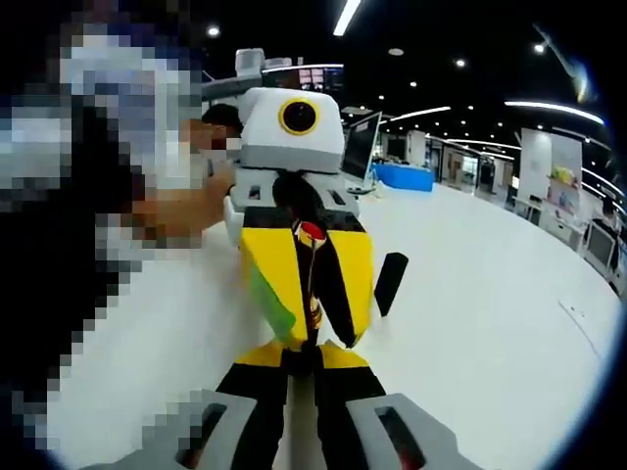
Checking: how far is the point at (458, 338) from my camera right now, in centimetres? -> The estimated depth of the point at (458, 338) from the camera is 12.2 centimeters.
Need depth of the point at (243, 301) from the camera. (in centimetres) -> The point at (243, 301) appears at a camera distance of 18.1 centimeters.
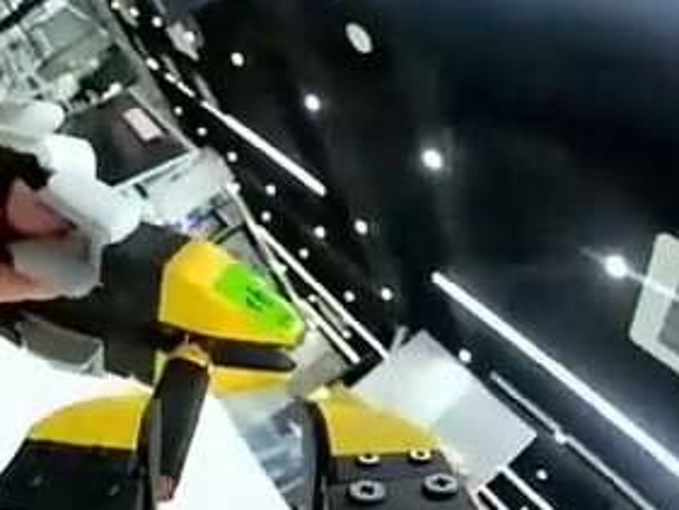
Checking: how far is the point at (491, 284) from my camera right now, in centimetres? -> The estimated depth of the point at (491, 284) from the camera is 423.6 centimeters.
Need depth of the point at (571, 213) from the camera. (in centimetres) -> The point at (571, 213) appears at a camera distance of 299.6 centimeters.
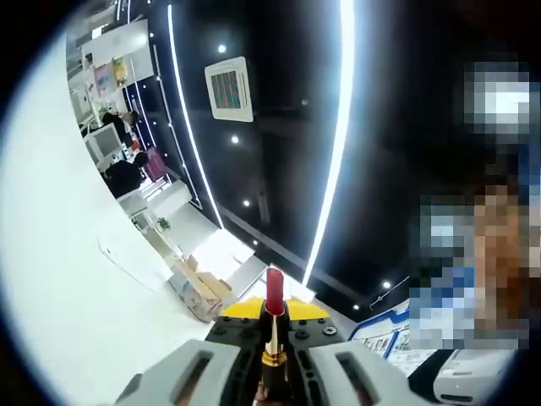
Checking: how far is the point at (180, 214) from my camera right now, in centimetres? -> The estimated depth of the point at (180, 214) from the camera is 653.8 centimeters.
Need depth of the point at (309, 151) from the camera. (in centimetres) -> The point at (309, 151) appears at a camera distance of 233.0 centimeters.
